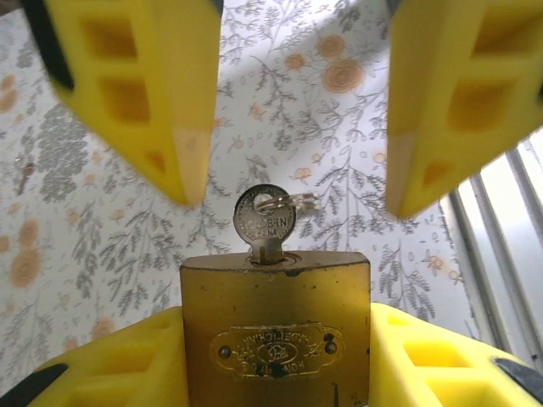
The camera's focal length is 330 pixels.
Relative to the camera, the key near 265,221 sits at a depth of 0.084m.
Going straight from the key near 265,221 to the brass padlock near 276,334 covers 0.027m.
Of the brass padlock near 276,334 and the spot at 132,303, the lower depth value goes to the brass padlock near 276,334.
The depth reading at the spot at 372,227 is 0.264m.
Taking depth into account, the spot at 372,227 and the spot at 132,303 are 0.229m apart.
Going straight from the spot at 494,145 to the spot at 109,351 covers 0.089m.
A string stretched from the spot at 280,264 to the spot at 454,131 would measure 0.048m.
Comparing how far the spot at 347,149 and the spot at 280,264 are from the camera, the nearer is the spot at 280,264.
